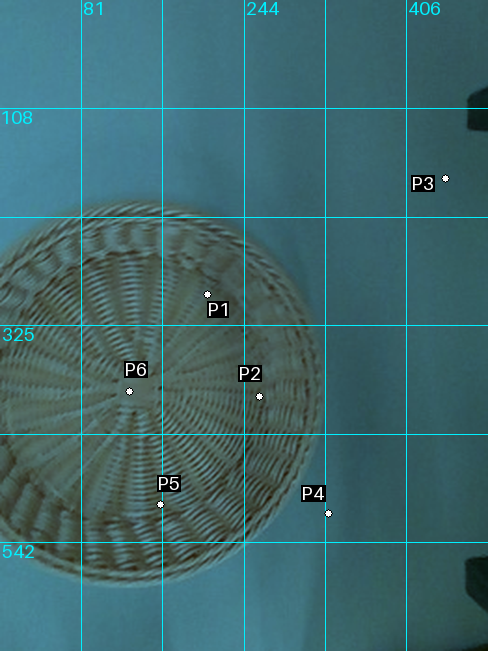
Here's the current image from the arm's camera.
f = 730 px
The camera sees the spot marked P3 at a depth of 68.1 centimetres.
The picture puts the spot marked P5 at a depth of 60.6 centimetres.
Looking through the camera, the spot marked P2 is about 62.2 centimetres away.
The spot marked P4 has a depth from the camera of 65.7 centimetres.
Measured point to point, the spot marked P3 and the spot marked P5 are 39.6 centimetres apart.
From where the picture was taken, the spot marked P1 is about 60.9 centimetres away.
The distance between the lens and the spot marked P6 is 59.3 centimetres.
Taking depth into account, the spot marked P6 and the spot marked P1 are 10.3 centimetres apart.
